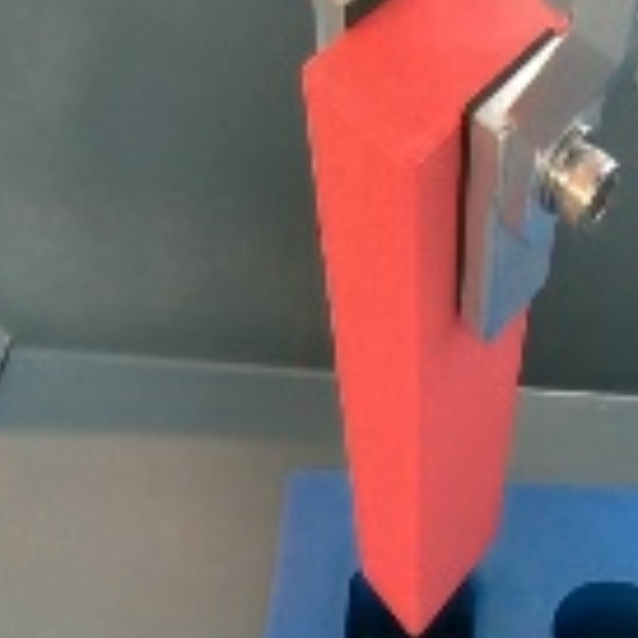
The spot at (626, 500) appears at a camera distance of 26 cm.
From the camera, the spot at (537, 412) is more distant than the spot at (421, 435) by 18 cm.
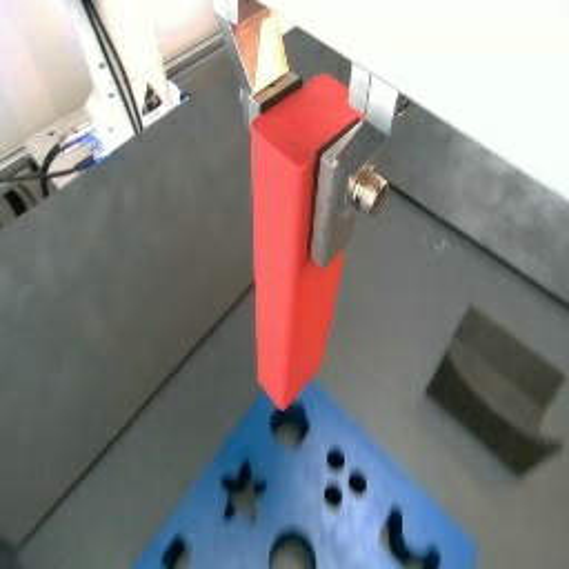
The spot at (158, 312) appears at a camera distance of 44 cm.
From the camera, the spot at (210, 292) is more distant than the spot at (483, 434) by 8 cm.
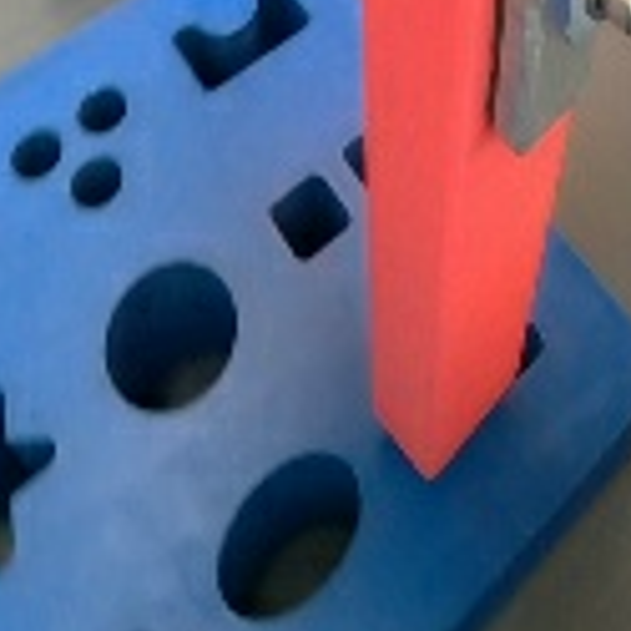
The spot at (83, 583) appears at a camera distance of 24 cm.
